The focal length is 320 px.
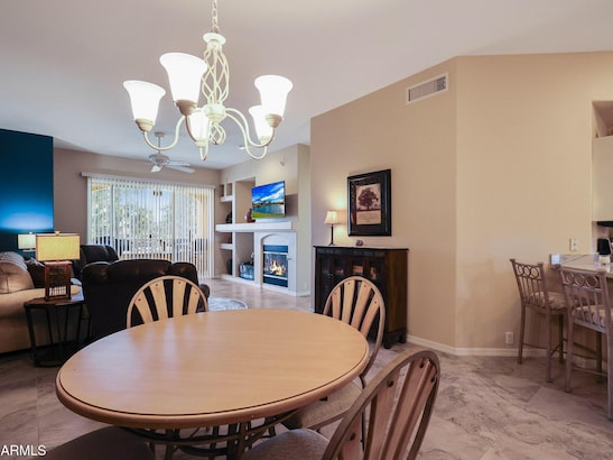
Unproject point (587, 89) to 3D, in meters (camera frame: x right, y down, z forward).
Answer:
(2.56, -1.28, 2.80)

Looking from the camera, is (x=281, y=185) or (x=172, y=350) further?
(x=281, y=185)

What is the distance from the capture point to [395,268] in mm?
3306

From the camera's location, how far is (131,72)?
343 cm

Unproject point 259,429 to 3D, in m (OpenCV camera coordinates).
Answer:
(-0.16, 0.68, 1.10)

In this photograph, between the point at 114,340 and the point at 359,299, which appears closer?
the point at 114,340

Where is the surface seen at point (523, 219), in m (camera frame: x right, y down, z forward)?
(2.03, -0.10, 2.89)

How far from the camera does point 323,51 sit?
2.93 meters

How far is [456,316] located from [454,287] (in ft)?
0.91

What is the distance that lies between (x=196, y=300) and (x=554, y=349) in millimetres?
2837

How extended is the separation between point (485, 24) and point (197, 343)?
120 inches

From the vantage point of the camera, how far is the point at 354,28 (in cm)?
259

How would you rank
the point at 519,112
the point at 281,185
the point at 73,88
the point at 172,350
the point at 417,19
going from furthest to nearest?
the point at 281,185
the point at 73,88
the point at 519,112
the point at 417,19
the point at 172,350

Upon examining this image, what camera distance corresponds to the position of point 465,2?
226 cm

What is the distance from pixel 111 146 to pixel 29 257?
2.36m

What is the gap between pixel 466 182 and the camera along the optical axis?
300cm

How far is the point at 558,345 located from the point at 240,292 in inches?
204

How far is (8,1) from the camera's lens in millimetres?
2423

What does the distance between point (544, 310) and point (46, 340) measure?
4445mm

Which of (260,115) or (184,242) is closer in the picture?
(260,115)

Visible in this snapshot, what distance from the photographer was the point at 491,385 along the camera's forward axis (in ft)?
7.75

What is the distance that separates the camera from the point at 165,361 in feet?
3.76

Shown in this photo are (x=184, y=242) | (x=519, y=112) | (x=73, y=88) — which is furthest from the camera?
(x=184, y=242)
